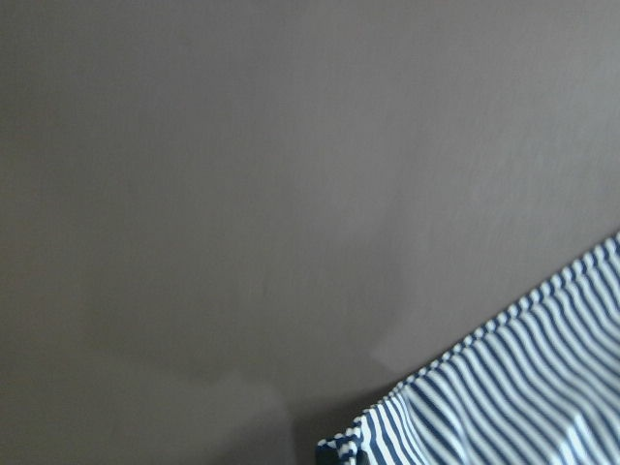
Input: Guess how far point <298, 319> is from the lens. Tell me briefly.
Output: About 19.1 cm.
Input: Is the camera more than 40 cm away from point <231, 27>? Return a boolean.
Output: false
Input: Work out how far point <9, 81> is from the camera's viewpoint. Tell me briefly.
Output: Roughly 18.8 cm from the viewpoint.
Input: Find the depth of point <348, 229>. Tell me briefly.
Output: Approximately 19.6 cm.
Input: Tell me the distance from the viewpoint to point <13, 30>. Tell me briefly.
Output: The camera is 19.0 cm from point <13, 30>.
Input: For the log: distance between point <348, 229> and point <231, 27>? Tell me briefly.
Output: I get 10.3 cm.
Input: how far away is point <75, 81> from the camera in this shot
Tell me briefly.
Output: Roughly 19.1 cm from the viewpoint.
